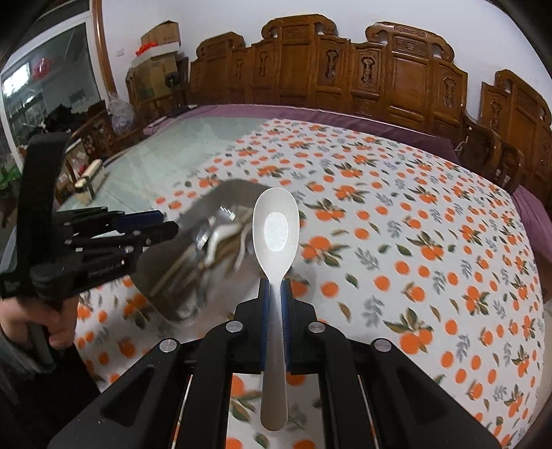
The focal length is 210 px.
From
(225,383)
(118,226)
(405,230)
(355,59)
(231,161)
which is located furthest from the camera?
(355,59)

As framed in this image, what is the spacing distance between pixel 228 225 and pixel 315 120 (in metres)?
0.896

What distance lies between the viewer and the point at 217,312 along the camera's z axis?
225 mm

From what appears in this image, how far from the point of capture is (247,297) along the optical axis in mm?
234

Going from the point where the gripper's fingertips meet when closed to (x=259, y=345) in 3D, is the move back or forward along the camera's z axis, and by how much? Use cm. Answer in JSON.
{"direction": "back", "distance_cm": 5.6}

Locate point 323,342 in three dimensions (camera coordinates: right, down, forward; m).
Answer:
(0.018, 0.040, 0.070)

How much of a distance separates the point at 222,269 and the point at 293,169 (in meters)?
0.252

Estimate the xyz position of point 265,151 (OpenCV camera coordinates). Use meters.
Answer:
(-0.022, -0.194, 0.481)

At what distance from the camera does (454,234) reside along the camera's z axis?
0.868ft

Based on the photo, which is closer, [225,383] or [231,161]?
[225,383]

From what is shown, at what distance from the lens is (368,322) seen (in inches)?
7.92

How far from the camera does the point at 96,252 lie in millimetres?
108

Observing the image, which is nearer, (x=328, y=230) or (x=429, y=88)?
(x=328, y=230)

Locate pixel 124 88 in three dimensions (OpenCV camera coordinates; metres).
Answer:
(-1.462, -1.404, 1.314)

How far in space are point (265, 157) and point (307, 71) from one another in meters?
1.018

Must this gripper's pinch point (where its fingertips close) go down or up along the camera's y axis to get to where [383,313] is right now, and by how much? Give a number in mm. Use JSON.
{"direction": "down", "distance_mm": 54}

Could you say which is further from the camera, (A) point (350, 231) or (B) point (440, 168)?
(B) point (440, 168)

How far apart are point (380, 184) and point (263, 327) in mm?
372

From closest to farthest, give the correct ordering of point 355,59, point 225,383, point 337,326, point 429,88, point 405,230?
point 225,383, point 337,326, point 405,230, point 429,88, point 355,59

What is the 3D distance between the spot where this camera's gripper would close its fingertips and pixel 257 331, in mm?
49

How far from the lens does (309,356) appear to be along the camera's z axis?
2.67 inches

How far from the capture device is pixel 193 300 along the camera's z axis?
0.237m

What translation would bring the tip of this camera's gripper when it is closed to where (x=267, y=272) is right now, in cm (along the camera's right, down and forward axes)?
(-0.5, -1.2, 0.3)

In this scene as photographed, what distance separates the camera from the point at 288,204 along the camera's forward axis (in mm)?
147

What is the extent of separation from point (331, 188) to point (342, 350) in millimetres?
329

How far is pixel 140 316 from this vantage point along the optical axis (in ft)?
0.726

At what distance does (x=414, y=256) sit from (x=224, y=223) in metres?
0.268
